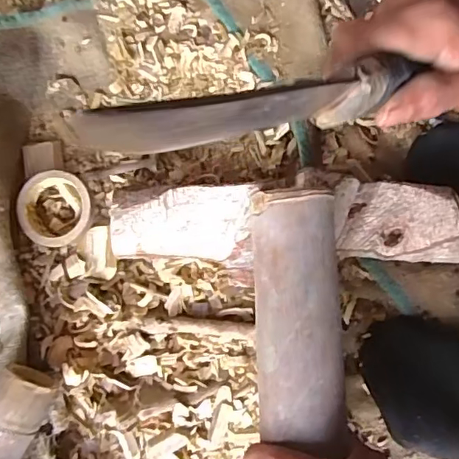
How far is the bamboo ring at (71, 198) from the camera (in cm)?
52.4
